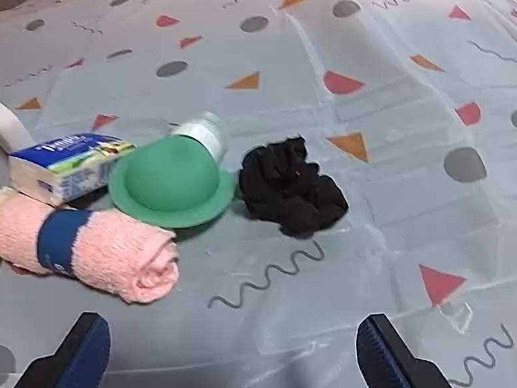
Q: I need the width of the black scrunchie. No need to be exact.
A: 2 in.
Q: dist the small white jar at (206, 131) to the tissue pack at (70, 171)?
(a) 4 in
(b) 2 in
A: a
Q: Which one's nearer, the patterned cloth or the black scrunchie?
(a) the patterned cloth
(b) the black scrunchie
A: b
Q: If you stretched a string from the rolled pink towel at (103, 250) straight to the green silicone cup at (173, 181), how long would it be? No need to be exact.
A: 2 in.
